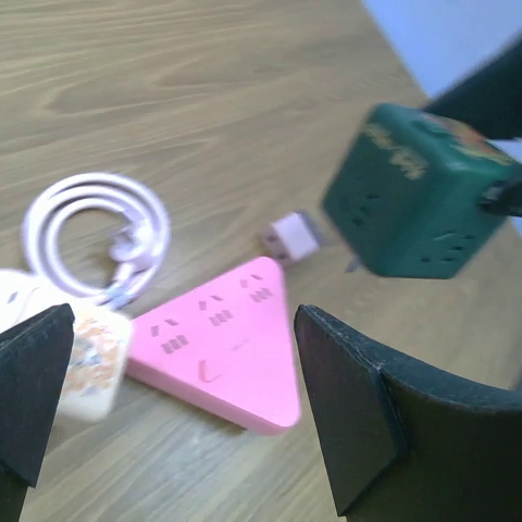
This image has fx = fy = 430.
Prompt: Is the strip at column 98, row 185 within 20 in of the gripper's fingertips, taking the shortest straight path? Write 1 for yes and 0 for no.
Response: 1

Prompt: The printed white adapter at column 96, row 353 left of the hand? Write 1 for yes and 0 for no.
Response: 1

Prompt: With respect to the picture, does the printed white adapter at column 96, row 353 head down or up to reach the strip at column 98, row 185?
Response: Up

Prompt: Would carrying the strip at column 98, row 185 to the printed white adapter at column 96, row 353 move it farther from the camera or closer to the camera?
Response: Closer

